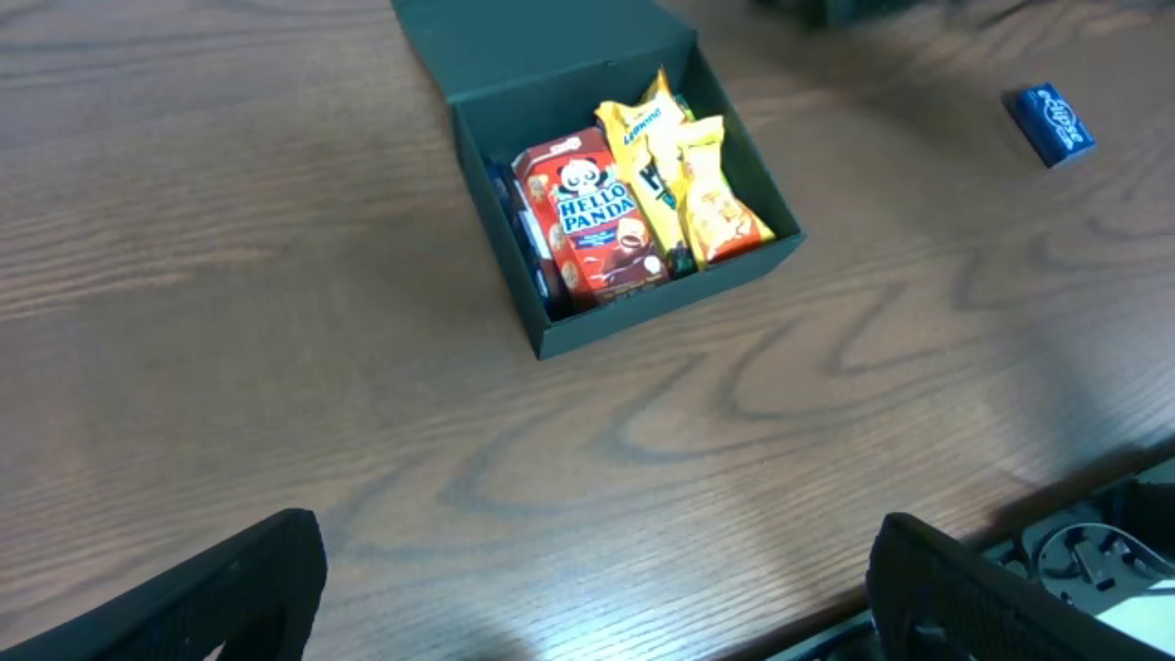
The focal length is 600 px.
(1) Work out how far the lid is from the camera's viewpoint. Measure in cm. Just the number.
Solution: 45.3
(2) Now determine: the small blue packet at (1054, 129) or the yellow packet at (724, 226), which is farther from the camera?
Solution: small blue packet
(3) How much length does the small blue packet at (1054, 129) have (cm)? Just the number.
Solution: 8.0
